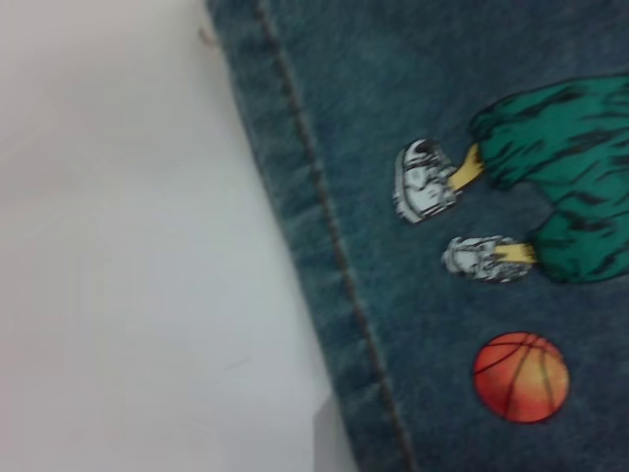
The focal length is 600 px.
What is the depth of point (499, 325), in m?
0.185
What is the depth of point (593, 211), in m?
0.177
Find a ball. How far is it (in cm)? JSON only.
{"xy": [521, 371], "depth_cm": 18.4}
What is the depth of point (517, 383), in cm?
18.4
